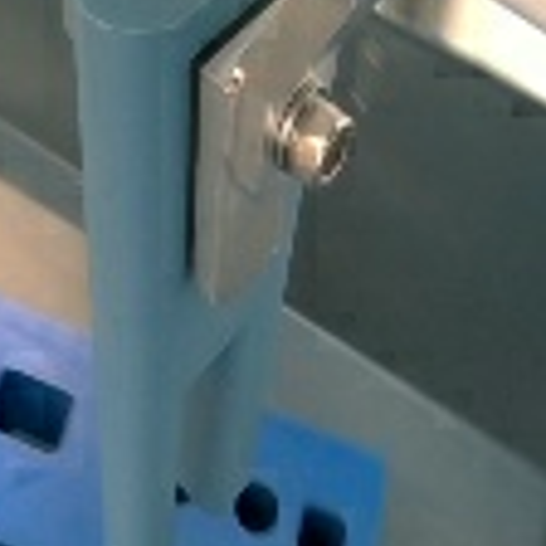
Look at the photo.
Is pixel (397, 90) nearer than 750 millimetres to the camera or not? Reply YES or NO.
YES

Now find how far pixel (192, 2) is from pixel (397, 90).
Around 320 millimetres, point to point.

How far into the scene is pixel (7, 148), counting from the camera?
About 525 millimetres.

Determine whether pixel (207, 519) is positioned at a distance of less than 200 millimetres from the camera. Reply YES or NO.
NO

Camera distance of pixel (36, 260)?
Its depth is about 482 millimetres.

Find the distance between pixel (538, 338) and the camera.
Roughly 445 millimetres.

